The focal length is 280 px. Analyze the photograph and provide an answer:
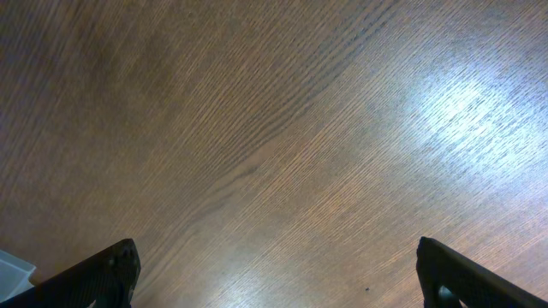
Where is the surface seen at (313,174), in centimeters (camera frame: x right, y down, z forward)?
(4.0, 2.1, 26.3)

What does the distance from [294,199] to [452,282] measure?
20.5 cm

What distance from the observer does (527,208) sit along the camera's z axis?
0.274 metres

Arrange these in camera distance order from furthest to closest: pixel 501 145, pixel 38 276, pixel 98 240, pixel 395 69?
pixel 38 276, pixel 98 240, pixel 501 145, pixel 395 69

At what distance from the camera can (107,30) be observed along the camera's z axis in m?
0.214

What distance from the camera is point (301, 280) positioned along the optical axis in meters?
0.318

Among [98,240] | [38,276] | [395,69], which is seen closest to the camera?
[395,69]

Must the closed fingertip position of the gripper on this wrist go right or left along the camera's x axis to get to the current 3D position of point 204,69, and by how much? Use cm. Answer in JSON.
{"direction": "left", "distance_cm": 5.4}

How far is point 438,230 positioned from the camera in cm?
28.7

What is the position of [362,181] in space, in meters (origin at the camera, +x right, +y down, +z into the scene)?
(0.087, 0.028, 0.265)

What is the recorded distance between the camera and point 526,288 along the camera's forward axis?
0.318 metres

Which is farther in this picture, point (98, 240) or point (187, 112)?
point (98, 240)

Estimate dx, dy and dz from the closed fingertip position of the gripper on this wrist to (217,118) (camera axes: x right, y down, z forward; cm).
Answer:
(-4.6, -6.5, 14.7)

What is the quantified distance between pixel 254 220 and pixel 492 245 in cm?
25.5

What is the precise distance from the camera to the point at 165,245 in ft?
0.989

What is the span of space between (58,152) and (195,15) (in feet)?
0.599

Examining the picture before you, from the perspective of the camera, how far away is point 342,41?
0.215m

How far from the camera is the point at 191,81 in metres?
0.229

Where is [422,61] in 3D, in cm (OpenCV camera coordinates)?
(12.0, -7.3, 22.0)

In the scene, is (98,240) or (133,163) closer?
(133,163)

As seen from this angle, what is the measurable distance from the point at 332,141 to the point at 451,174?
120mm

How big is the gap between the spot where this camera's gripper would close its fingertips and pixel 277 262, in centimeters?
23.0

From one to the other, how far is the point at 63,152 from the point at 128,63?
0.112 metres

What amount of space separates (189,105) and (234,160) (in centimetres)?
6.3

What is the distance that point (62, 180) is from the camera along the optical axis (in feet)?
0.887

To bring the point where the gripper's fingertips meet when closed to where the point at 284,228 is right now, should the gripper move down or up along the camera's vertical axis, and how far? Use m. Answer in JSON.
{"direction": "down", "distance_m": 0.043}
